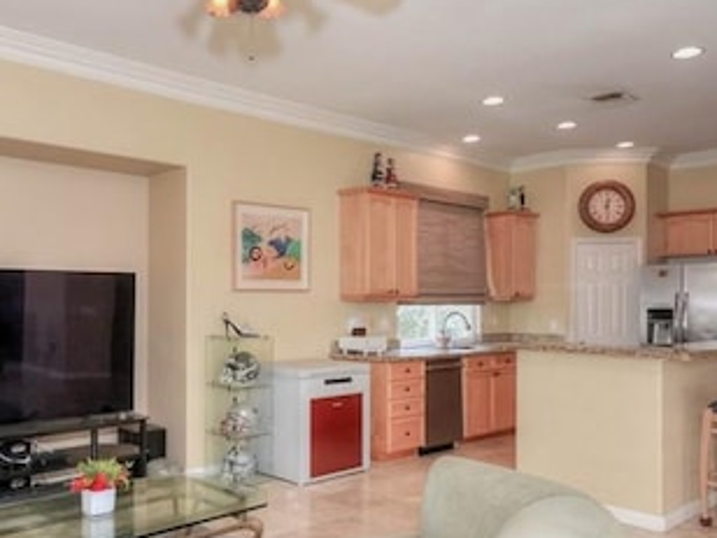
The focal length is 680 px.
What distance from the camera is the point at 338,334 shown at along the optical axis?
5.82m

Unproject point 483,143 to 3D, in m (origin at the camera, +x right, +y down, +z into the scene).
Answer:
(1.11, -1.18, 6.88)

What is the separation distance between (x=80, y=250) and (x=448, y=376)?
3316 millimetres

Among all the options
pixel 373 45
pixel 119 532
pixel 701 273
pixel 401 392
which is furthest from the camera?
pixel 701 273

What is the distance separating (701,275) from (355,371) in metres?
3.57

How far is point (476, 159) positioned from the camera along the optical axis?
737 centimetres

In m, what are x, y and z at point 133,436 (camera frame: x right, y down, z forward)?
(-1.52, 1.14, 4.32)

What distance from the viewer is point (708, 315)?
22.3ft

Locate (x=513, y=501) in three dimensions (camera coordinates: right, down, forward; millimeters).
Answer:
(452, 716, 2172)

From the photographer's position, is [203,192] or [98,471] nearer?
[98,471]

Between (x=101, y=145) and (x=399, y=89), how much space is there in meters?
2.17

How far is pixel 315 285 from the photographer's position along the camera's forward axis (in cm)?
561

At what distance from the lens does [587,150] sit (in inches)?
290

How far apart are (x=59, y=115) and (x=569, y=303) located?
547 cm

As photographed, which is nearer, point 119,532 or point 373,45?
point 119,532

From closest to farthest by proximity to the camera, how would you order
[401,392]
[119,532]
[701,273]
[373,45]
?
[119,532] → [373,45] → [401,392] → [701,273]

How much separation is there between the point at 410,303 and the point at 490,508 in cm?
452

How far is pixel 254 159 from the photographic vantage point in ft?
16.7

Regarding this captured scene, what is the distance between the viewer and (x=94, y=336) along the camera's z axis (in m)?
4.20

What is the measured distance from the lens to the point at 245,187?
197 inches

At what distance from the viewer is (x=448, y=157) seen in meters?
7.05

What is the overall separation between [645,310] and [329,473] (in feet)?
12.4

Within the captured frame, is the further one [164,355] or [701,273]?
[701,273]
